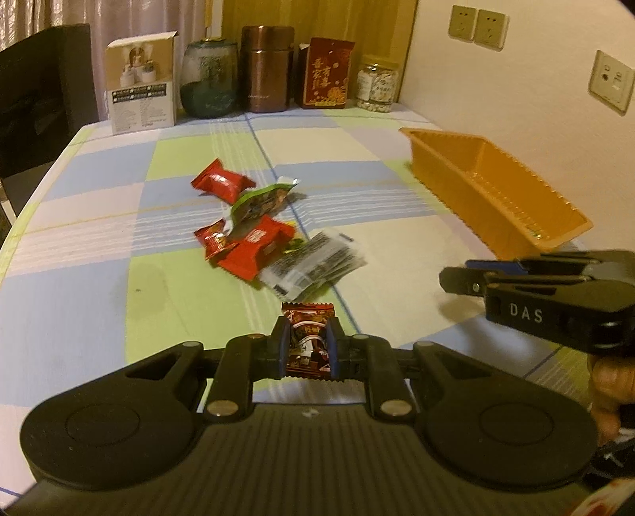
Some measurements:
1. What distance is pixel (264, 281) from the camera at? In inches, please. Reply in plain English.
9.3 inches.
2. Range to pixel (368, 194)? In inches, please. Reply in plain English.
It's 14.4 inches away.
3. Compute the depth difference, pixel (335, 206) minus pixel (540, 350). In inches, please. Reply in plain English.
About 5.3 inches further away.
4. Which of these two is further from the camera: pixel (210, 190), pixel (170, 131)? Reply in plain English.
Pixel (170, 131), by depth.
